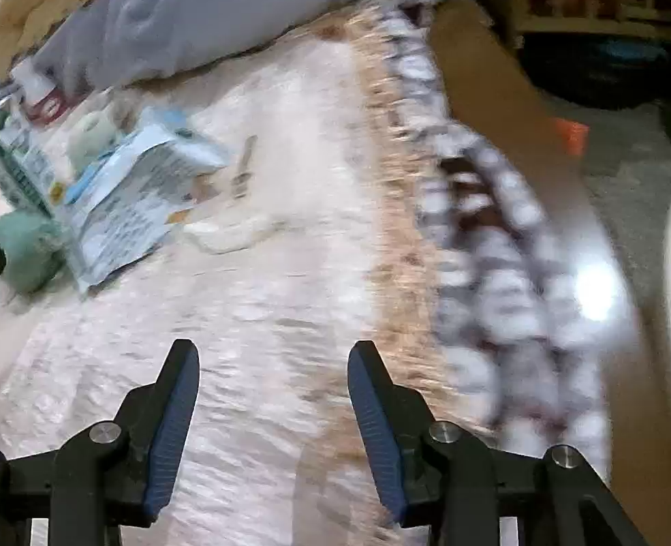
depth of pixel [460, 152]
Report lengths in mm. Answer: 211 millimetres or so.
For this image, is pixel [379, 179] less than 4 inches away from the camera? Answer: No.
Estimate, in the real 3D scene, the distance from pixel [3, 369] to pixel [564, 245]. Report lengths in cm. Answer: They're about 34 centimetres apart.
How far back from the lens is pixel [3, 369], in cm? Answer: Roughly 21 centimetres.
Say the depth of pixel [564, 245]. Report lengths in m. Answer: It's roughly 0.18 metres from the lens.
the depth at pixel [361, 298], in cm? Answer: Depth: 17 centimetres.
